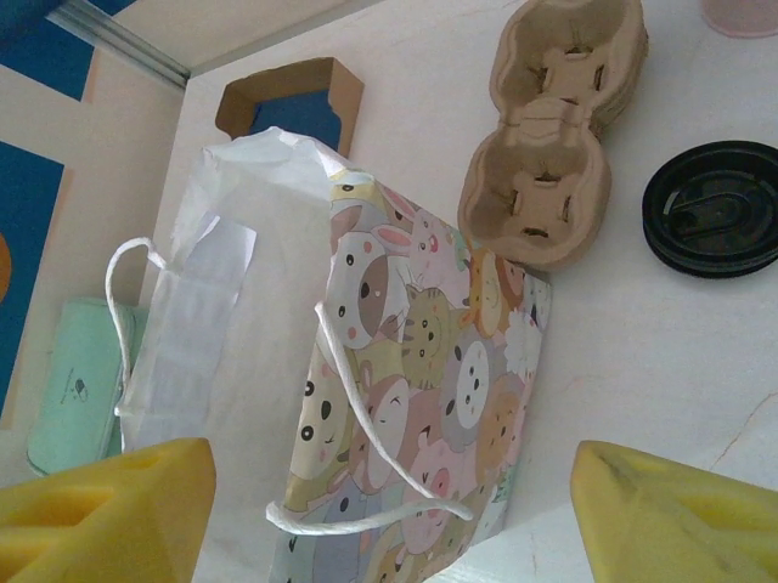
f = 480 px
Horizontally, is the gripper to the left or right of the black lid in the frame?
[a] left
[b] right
a
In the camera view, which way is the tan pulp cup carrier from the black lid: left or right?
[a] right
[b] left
b
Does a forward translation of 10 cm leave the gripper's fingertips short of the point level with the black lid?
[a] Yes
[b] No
a
